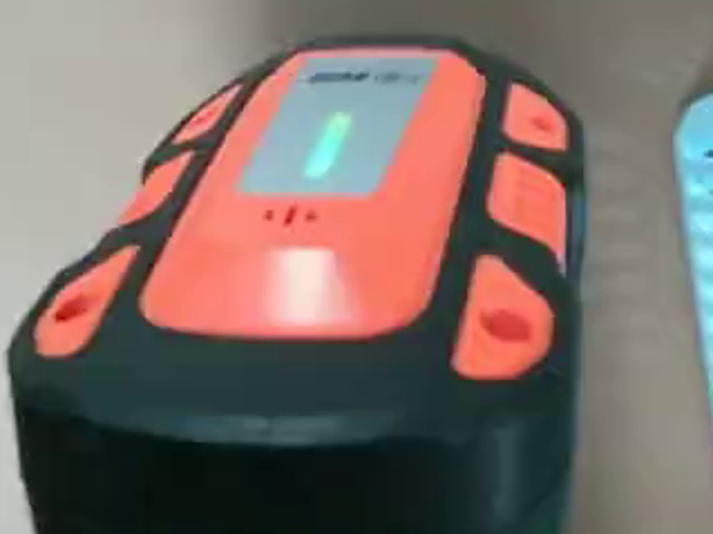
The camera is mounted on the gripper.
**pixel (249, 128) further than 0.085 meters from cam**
yes

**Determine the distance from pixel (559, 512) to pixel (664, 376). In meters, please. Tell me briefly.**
Measured in 3D, the distance from pixel (559, 512) to pixel (664, 376) is 0.424 meters.

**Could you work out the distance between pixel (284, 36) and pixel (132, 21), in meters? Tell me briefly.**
The distance from pixel (284, 36) to pixel (132, 21) is 0.073 meters.

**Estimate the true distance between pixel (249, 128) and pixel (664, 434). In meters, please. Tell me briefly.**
The Euclidean distance from pixel (249, 128) to pixel (664, 434) measures 0.429 meters.

